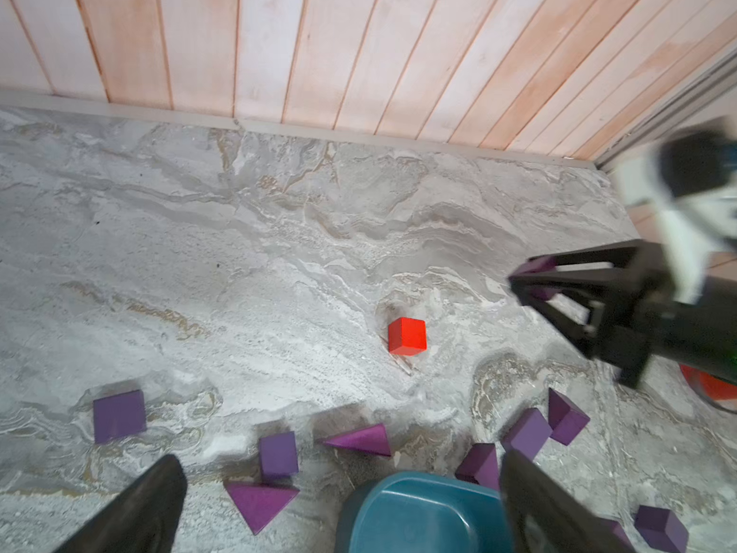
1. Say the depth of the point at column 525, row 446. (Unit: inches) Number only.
13.7
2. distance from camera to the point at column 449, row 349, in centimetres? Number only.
37.4
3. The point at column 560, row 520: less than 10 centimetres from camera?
yes
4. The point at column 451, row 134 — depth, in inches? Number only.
21.2
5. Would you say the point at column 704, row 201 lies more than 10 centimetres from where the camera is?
yes
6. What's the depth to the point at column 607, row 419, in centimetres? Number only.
43.3
